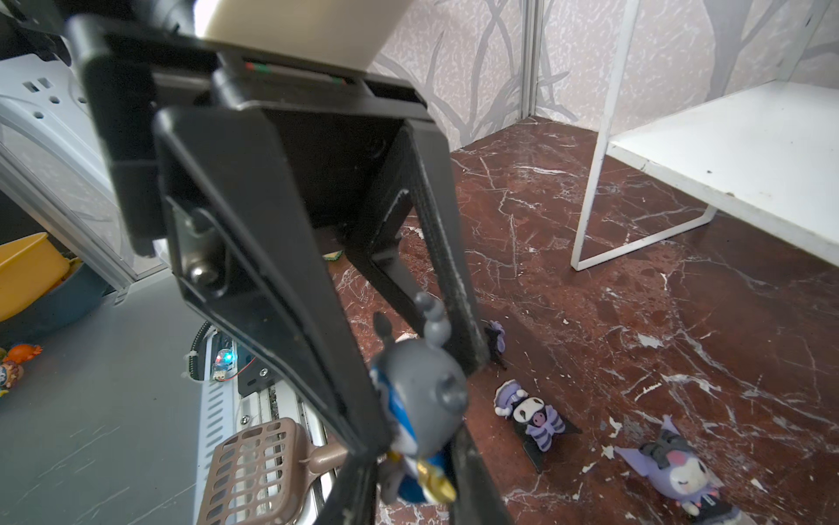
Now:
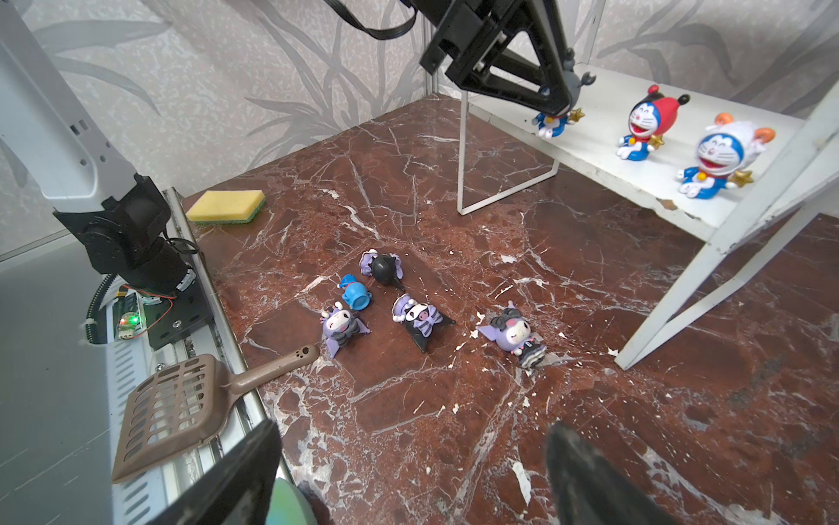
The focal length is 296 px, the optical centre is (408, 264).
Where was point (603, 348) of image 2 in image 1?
out of view
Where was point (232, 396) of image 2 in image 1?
[310, 474]
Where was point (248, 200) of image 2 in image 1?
hidden
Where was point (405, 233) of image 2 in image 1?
[503, 289]
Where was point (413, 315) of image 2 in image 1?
[525, 416]
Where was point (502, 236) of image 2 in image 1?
[637, 306]
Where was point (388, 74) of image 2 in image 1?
[481, 99]
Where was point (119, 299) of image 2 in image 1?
[218, 332]
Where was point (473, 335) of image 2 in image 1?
[607, 453]
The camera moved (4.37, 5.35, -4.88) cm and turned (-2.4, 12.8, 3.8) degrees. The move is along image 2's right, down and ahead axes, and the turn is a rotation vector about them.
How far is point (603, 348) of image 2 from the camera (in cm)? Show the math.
Match in image 1: out of view, so can't triangulate
Depth: about 31.3 cm
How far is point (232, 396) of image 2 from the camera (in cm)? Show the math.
Match in image 1: (310, 474)
Lens distortion: small, but non-square pixels can throw off triangulation
Depth: about 31.2 cm
